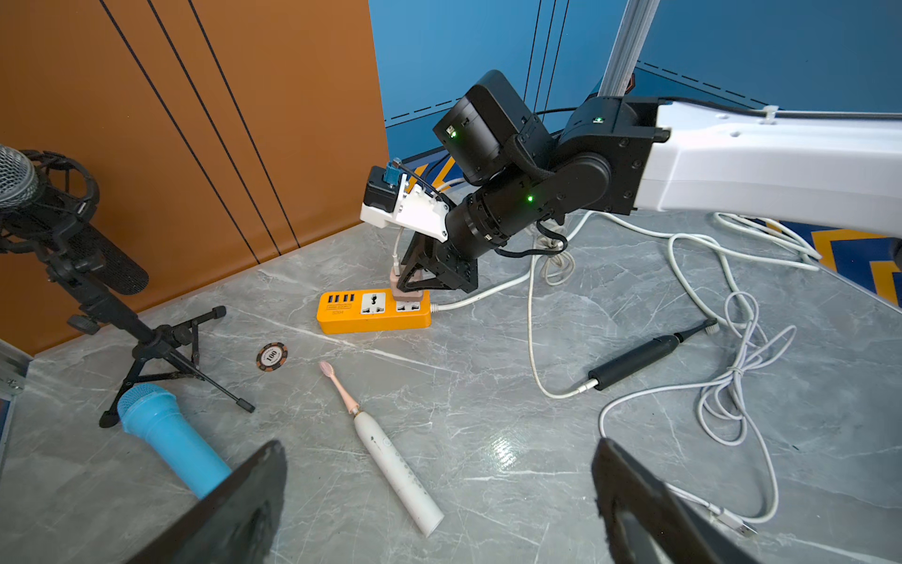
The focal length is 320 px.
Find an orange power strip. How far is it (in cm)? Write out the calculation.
Location: (352, 310)
Opposite edges: (317, 314), (430, 306)
Size in the image = sqrt((430 - 317)^2 + (314 - 306)^2) = 113 px
Real size ≈ 15.7 cm
Distance = focal length * real size / size in the image = 320 * 15.7 / 113 = 44.5 cm
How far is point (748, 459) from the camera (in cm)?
35.3
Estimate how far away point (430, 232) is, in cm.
32.6
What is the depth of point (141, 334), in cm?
33.1
